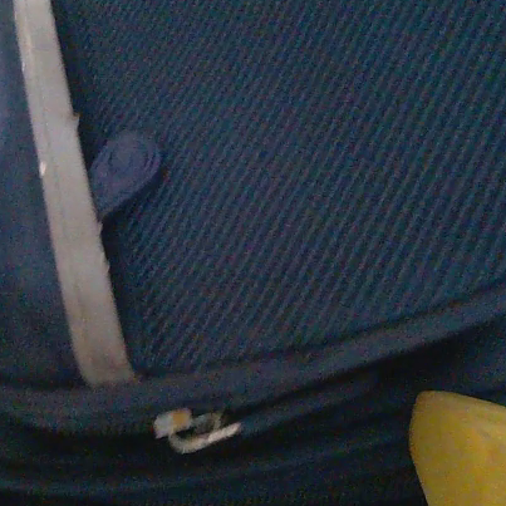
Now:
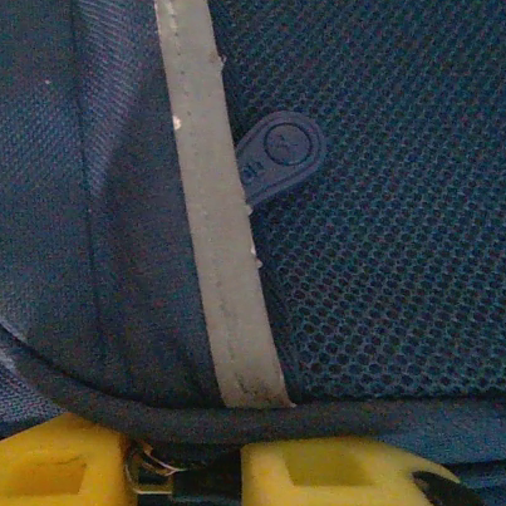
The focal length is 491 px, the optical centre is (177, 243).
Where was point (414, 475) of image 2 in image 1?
on the gripper
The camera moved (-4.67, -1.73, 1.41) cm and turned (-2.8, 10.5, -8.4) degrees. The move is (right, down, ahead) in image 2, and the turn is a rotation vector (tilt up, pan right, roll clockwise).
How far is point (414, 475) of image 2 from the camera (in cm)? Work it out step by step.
In image 1: it moves with the camera, so can't triangulate
Estimated depth: about 6.2 cm
